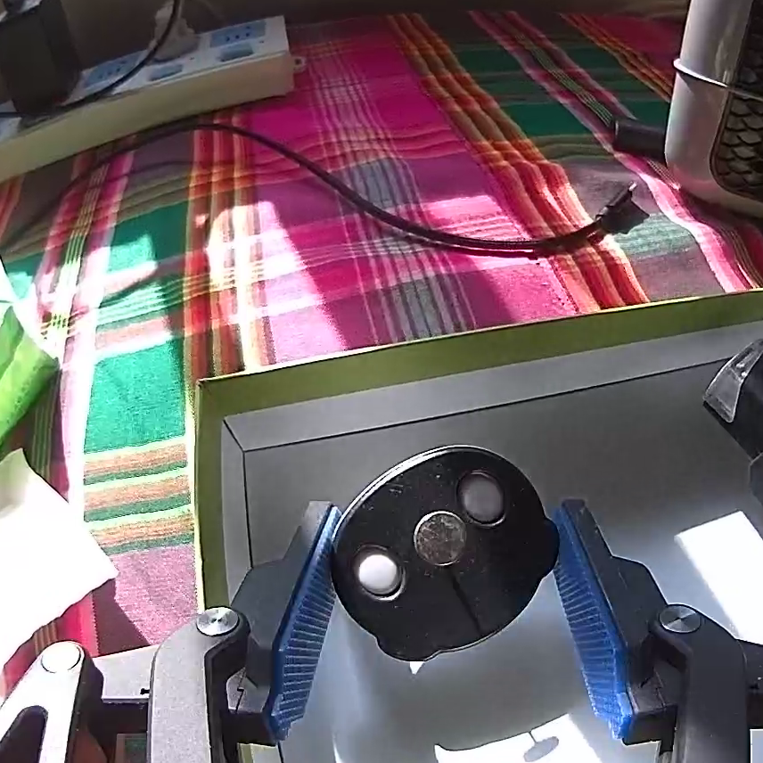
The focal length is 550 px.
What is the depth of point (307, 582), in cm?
9.0
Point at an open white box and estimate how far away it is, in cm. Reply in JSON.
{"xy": [356, 428], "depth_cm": 14.7}
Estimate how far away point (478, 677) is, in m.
0.12
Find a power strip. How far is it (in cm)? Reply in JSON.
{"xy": [107, 107], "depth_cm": 22.8}
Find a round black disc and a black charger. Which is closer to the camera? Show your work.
Round black disc: pixel (440, 553), depth ≈ 10.5 cm
Black charger: pixel (30, 39), depth ≈ 19.3 cm
Comparison: 10.5 < 19.3
Closer to the camera: round black disc
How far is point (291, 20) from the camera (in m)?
0.34
